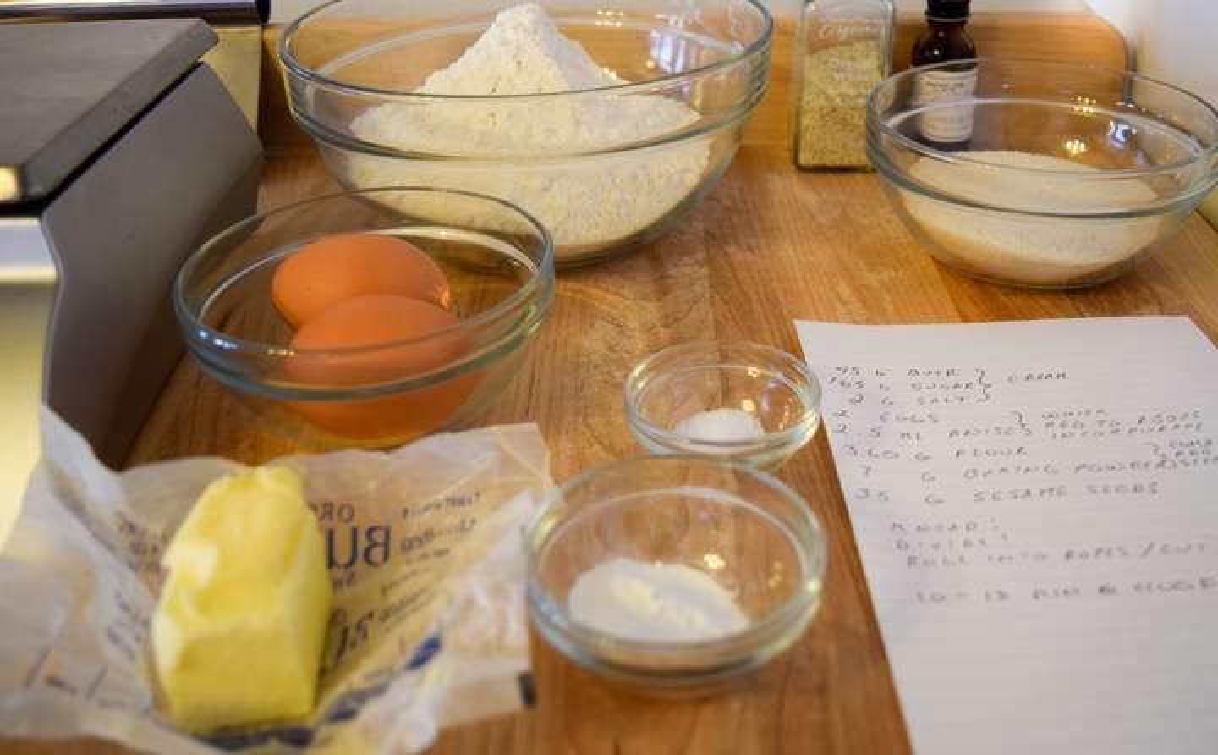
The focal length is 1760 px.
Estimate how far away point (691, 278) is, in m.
0.679
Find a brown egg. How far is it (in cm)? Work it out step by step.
Location: (381, 368)
Edge pixels: (286, 366), (476, 374)
Span in pixels = sqrt((476 - 286)^2 + (374 - 366)^2) = 190 px
True span: about 5.9 cm
Depth = focal length * true span / span in pixels = 1760 * 5.9 / 190 = 54.7 cm
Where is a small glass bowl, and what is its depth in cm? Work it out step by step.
Location: (684, 534)
Edge pixels: (528, 561), (822, 567)
Span in pixels = sqrt((822 - 528)^2 + (567 - 561)^2) = 294 px
True span: about 8.5 cm
Depth = focal length * true span / span in pixels = 1760 * 8.5 / 294 = 50.9 cm
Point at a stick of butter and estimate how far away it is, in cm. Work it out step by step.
Location: (244, 603)
Edge pixels: (224, 725), (264, 468)
Span in pixels = sqrt((264 - 224)^2 + (725 - 468)^2) = 260 px
True span: about 6.9 cm
Depth = focal length * true span / span in pixels = 1760 * 6.9 / 260 = 46.7 cm
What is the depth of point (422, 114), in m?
0.635
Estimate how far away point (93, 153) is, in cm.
56.7
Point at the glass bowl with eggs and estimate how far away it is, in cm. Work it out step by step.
Location: (369, 310)
Edge pixels: (183, 334), (552, 290)
Span in pixels = sqrt((552 - 183)^2 + (334 - 290)^2) = 372 px
True span: about 12.2 cm
Depth = focal length * true span / span in pixels = 1760 * 12.2 / 372 = 57.7 cm
